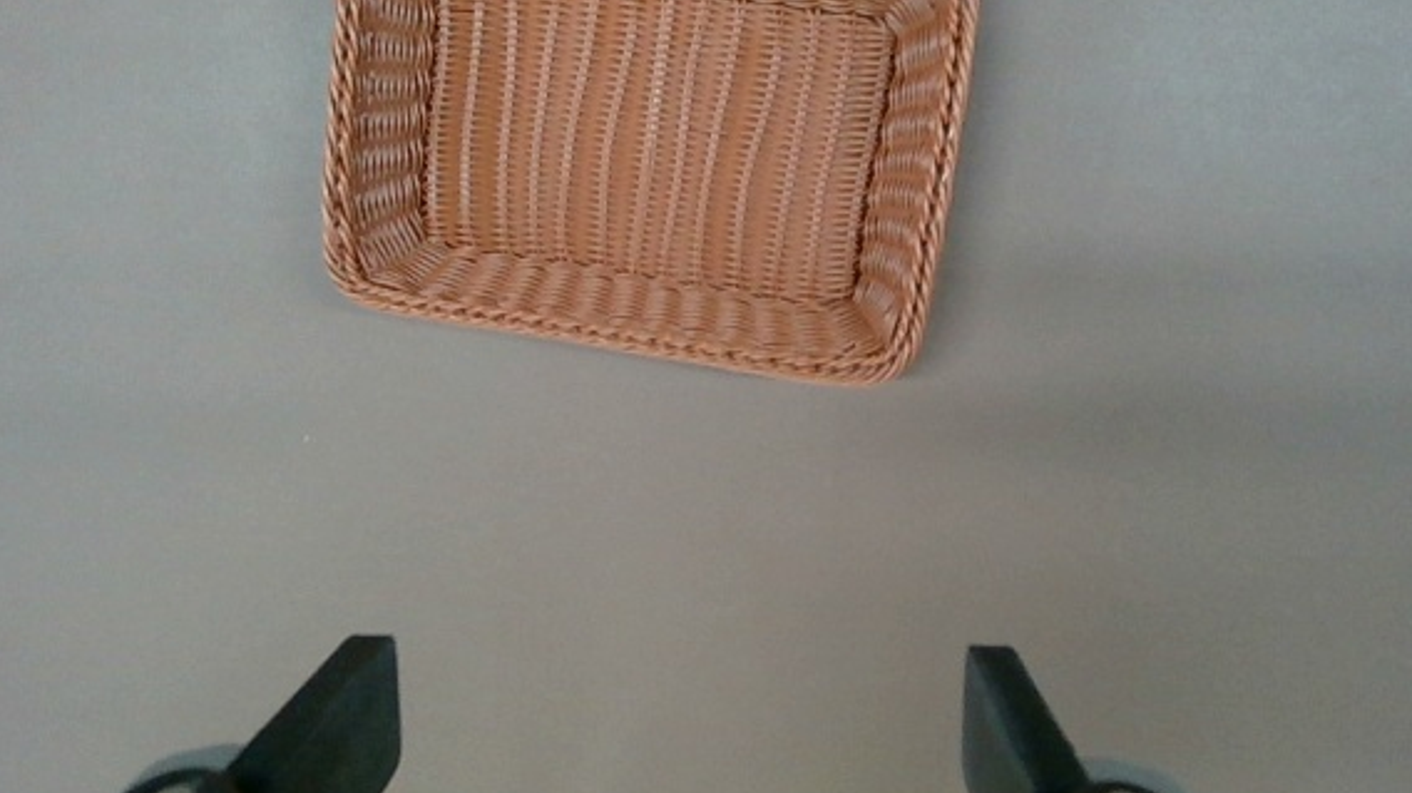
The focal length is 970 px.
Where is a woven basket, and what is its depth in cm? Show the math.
Pixel: (640, 123)
Edge pixels: (335, 74), (951, 172)
Size in the image = √((951 − 335)² + (172 − 74)²) = 624 px
Actual size ≈ 34.2 cm
Distance = focal length × actual size / size in the image = 970 × 34.2 / 624 = 53.2 cm
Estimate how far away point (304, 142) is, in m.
0.60
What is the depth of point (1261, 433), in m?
0.61
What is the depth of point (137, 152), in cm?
60.2
